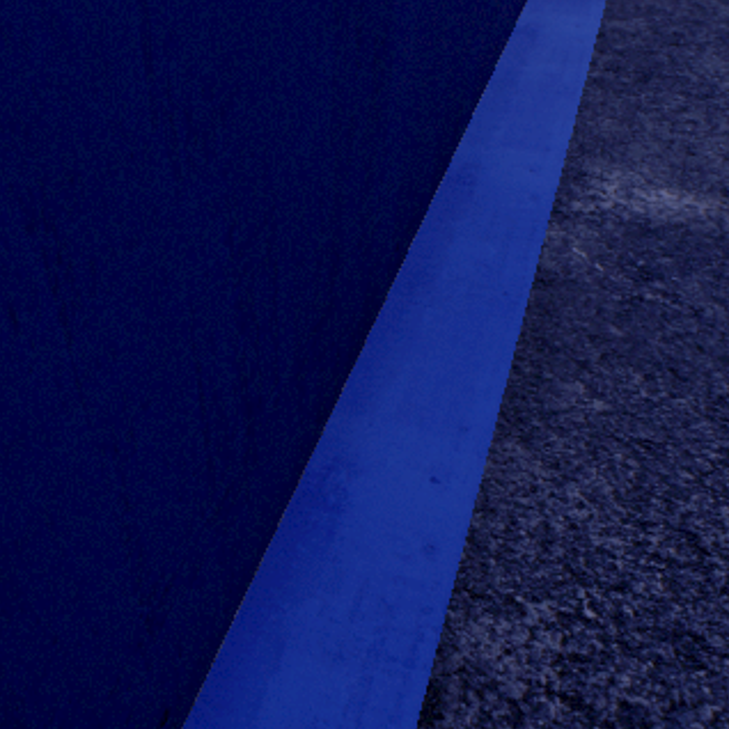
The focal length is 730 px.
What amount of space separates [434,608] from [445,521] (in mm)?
287

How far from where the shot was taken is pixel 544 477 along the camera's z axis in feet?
7.61

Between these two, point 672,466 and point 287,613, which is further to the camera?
point 672,466

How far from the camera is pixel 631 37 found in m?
5.18

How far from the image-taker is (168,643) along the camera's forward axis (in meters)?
1.36

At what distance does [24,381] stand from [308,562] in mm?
1343

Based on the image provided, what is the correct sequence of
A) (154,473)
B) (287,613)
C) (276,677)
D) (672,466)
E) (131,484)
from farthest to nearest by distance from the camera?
(672,466) → (287,613) → (276,677) → (154,473) → (131,484)

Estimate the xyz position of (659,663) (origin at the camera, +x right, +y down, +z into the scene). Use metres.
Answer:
(0.71, 0.75, 1.89)

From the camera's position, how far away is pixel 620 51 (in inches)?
197

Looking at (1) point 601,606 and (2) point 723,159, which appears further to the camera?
(2) point 723,159

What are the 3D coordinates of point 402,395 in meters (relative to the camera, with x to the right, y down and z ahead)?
(0.11, 0.12, 2.49)

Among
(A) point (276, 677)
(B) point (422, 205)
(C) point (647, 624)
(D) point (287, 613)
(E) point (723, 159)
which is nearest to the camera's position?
(A) point (276, 677)

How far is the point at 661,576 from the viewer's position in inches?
82.1

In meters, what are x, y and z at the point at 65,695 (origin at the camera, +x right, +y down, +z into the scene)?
(-0.44, 0.49, 0.98)

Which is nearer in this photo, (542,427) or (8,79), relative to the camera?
(8,79)

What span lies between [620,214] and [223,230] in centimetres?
271

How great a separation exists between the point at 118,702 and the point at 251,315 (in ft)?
2.46

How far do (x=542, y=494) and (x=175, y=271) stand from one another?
5.08 ft

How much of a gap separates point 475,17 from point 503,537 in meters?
2.29

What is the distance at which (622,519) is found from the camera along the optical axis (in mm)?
2225

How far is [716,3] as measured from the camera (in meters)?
5.70

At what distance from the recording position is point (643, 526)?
2.21 m

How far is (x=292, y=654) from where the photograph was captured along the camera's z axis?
1.76m
